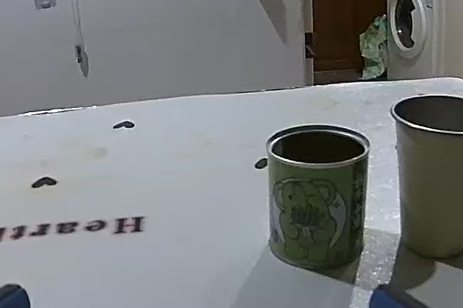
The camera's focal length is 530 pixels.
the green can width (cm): 6.7
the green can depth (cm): 34.1
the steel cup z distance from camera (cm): 32.3
